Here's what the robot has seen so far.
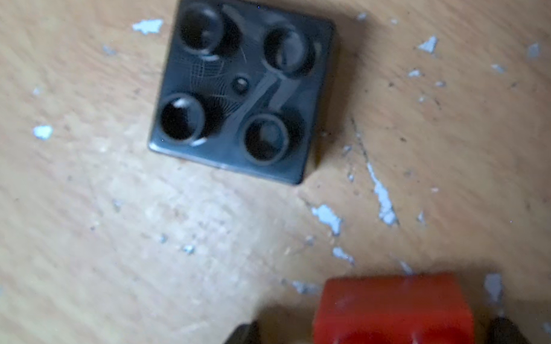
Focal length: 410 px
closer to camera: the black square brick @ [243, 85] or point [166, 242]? The black square brick @ [243, 85].
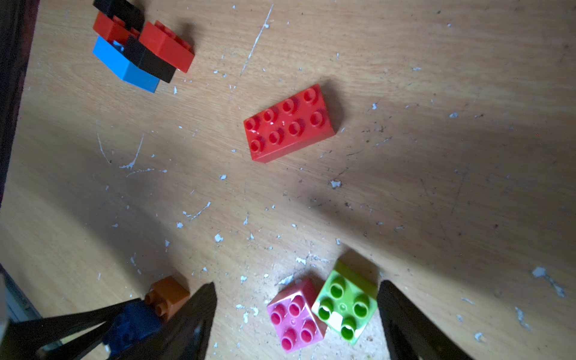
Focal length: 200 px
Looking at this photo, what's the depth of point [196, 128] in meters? 0.200 metres.
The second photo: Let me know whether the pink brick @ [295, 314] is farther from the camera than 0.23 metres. No.
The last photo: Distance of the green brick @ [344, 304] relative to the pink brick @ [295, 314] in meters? 0.033 metres.
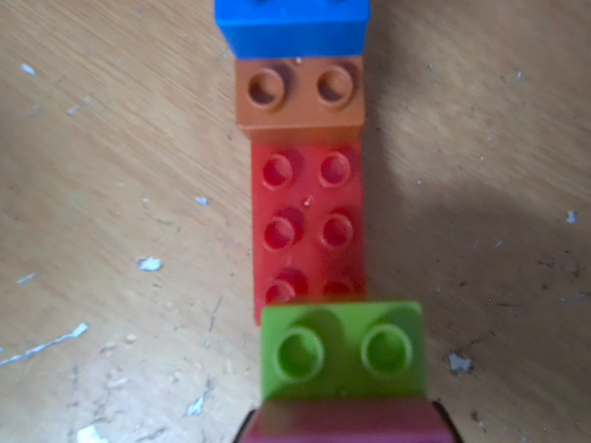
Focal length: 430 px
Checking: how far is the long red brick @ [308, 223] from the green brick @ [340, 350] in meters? 0.042 metres.
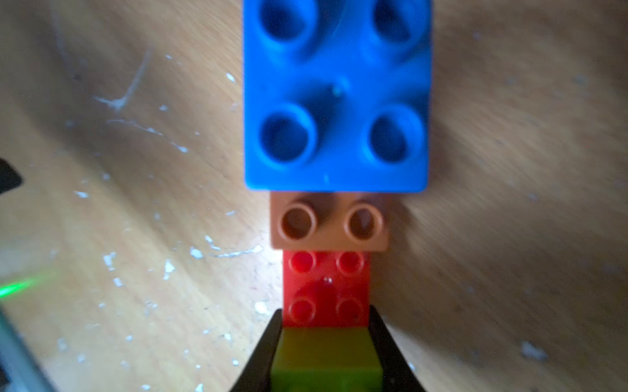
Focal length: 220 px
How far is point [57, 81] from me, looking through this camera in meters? 0.157 metres.
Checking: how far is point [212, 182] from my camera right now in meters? 0.122 metres.
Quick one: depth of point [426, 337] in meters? 0.094 metres.
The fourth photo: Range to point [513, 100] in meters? 0.075 metres.
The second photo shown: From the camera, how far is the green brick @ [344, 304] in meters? 0.125 metres.
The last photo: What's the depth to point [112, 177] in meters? 0.150 metres.
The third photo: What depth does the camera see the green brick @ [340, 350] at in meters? 0.084 metres.
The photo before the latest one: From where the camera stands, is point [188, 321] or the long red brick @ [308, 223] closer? The long red brick @ [308, 223].
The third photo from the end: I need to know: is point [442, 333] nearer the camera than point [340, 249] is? Yes.
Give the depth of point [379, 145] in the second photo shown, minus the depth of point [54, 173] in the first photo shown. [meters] 0.026 metres.
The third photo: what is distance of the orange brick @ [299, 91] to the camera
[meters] 0.103 metres.
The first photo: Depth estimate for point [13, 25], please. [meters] 0.112 metres.
